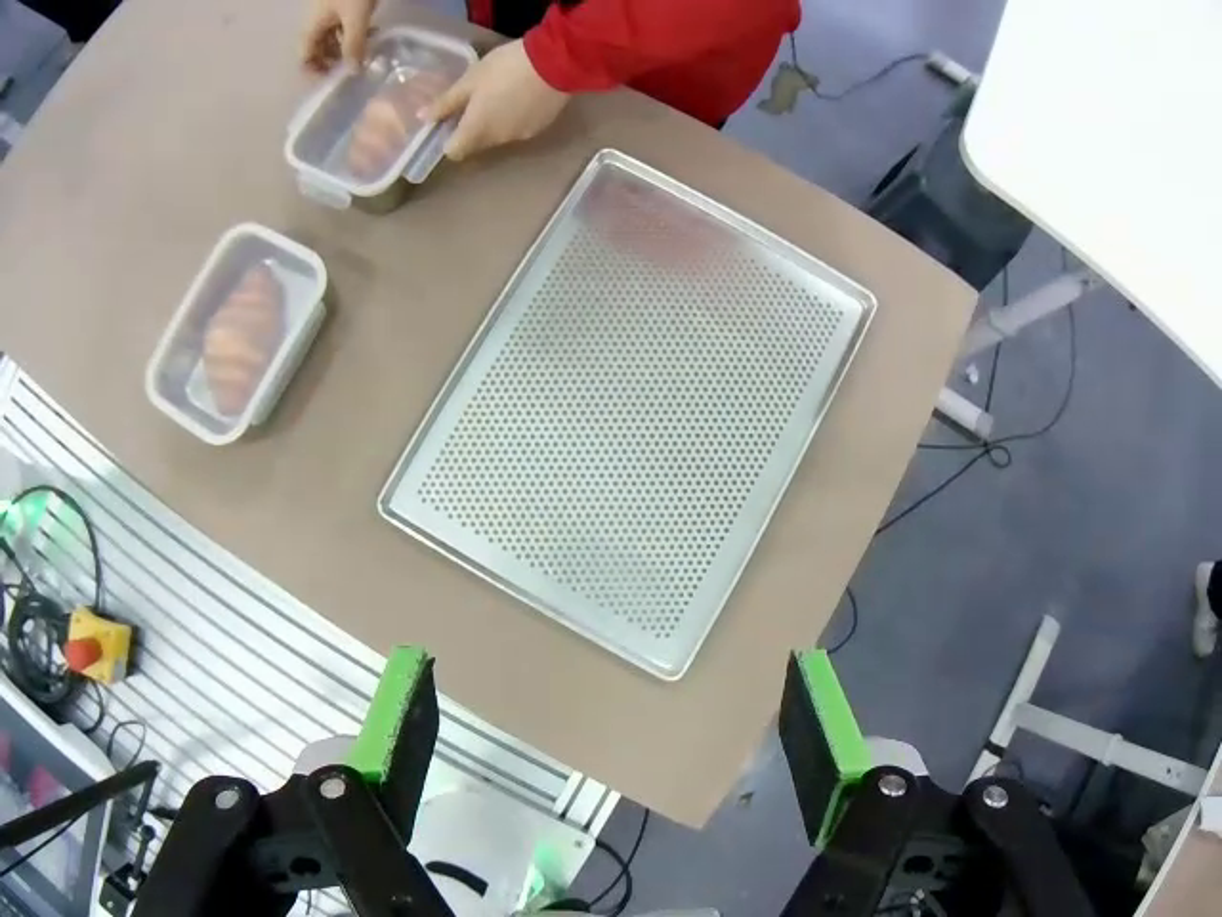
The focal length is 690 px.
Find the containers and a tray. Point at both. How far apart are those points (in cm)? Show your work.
Containers: pixel (241, 331), depth ≈ 57.4 cm
Tray: pixel (631, 407), depth ≈ 61.0 cm
Gap across the image ≈ 37.0 cm
Depth gap = 61.0 - 57.4 = 3.6 cm
Straight-line distance = sqrt(gap across the image^2 + depth gap^2) = sqrt(37.0^2 + 3.6^2) = 37.2 cm
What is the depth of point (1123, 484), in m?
1.543
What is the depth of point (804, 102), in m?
1.611
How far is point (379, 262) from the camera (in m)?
0.618
